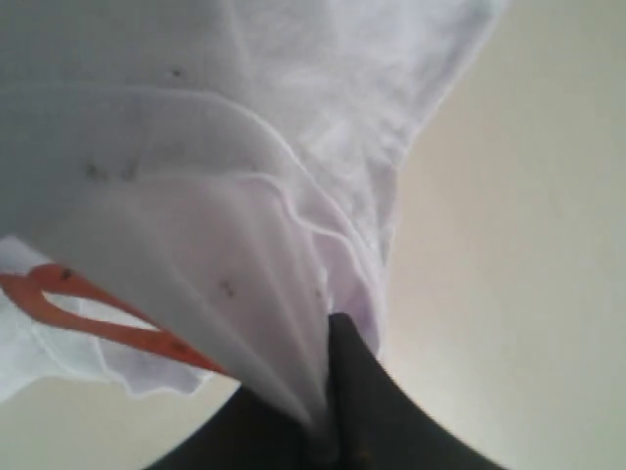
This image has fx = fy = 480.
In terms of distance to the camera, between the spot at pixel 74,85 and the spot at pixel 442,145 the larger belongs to the spot at pixel 442,145.
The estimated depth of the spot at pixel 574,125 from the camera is 24.3 centimeters.
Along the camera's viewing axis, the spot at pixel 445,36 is 21.0 centimeters out.
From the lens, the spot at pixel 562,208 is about 25.7 centimeters away.
